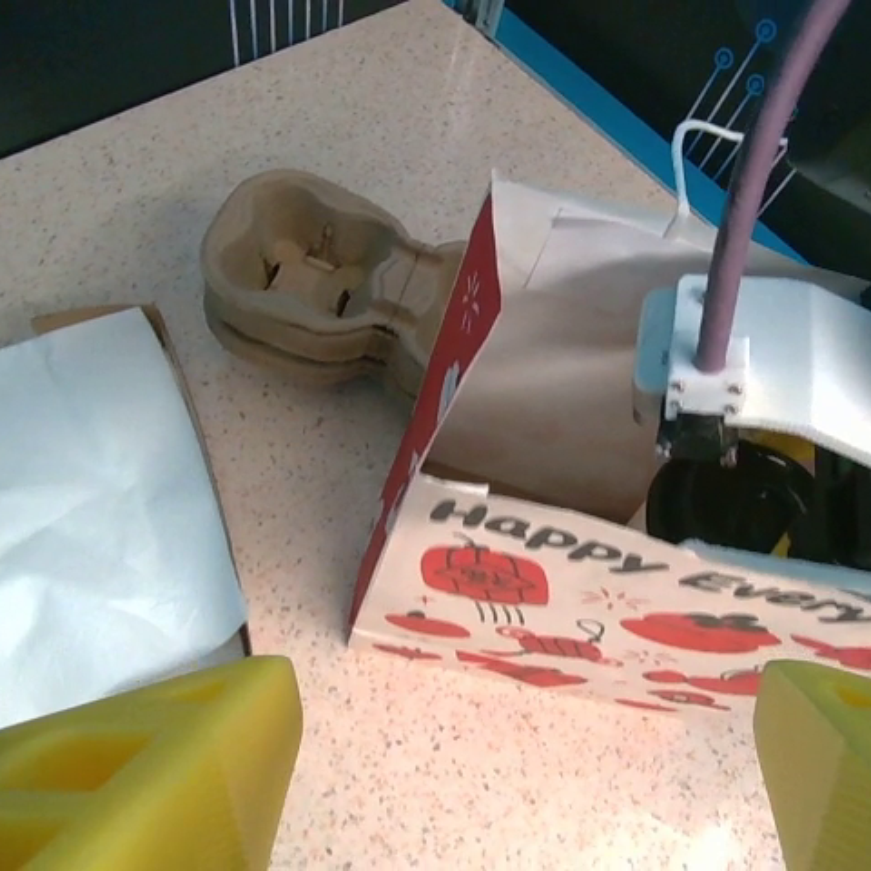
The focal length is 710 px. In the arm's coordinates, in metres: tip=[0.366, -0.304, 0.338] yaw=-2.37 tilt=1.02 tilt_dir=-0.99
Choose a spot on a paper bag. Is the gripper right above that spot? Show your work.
Paper bag: pixel (507, 570)
Spot straight below the gripper: (340, 796)
Offset right in the picture ≈ 0.030 m
Offset up in the picture ≈ 0.058 m
Picture right, in the arm's axes = (cos(yaw), sin(yaw)) = (cos(-2.37), sin(-2.37)) = (-0.717, -0.697)
Picture up, in the arm's axes = (-sin(yaw), cos(yaw)) = (0.697, -0.717)
Move = offset right * picture right + offset up * picture up = 0.030 * (-0.717, -0.697) + 0.058 * (0.697, -0.717) = (0.019, -0.062) m
New position = tip + move = (0.366, -0.304) + (0.019, -0.062) = (0.385, -0.366) m
Distance to move = sqrt(0.019^2 + (-0.062)^2) = 0.065 m
Lined up (within 0.02 m)? 0.065 >= 0.02, so no
